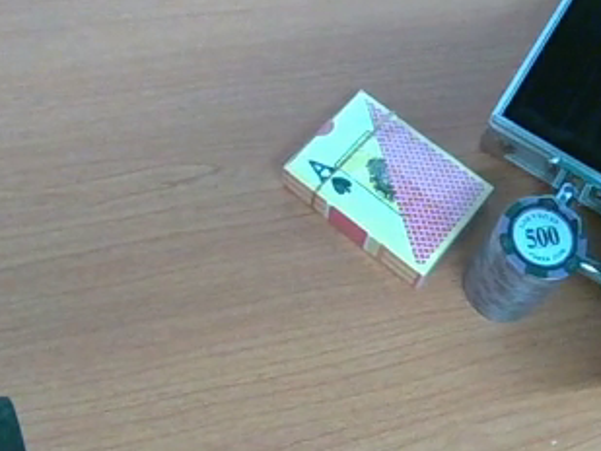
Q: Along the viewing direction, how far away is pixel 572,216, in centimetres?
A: 33.0 cm.
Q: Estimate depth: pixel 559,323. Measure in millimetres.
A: 383 mm.
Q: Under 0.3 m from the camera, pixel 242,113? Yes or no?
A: No.
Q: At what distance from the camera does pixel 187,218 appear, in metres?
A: 0.401 m.
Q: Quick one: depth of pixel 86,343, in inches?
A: 14.7 in.
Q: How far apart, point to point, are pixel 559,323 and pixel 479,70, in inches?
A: 6.2 in.
